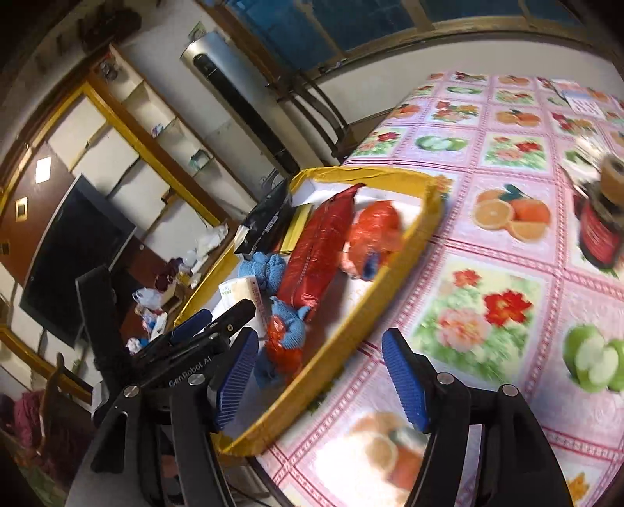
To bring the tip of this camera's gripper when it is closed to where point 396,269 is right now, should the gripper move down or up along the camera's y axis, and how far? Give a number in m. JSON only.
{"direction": "up", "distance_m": 0.036}

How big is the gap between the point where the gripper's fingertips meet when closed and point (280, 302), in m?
0.074

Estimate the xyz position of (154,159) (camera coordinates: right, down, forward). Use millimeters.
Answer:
(-1257, -837, 1387)

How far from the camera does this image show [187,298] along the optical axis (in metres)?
1.517

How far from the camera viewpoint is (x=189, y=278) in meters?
1.600

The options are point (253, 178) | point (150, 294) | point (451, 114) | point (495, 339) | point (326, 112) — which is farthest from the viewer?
point (253, 178)

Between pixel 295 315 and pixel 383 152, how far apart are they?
0.300 meters

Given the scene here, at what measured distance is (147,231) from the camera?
1.588 m

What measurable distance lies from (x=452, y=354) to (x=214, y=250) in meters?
1.772

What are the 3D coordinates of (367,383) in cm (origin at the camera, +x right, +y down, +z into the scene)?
(3.8, 9.0, 17.0)

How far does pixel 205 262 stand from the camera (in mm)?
1636

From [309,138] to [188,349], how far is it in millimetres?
2169

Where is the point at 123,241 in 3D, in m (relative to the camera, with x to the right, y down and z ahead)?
(-1.463, -0.200, 1.351)

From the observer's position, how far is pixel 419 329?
0.577 ft

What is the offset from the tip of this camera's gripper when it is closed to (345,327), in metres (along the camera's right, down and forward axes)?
(0.018, 0.004, 0.035)

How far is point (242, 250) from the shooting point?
10.82 inches

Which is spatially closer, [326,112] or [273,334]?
[273,334]

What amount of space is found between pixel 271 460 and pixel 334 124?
4.722 feet

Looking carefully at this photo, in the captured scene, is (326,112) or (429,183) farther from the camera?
(326,112)

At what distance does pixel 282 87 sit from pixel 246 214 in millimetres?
1357

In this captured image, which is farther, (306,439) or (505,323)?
(306,439)

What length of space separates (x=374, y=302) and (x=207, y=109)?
2.154 metres

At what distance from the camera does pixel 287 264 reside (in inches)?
11.40

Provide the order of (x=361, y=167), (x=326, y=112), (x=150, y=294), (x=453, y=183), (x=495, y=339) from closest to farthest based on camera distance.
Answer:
(x=495, y=339)
(x=453, y=183)
(x=361, y=167)
(x=326, y=112)
(x=150, y=294)

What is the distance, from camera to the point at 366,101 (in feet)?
4.353

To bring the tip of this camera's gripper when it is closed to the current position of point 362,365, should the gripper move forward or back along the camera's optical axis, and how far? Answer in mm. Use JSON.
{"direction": "forward", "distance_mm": 53}

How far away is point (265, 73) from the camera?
4.837ft
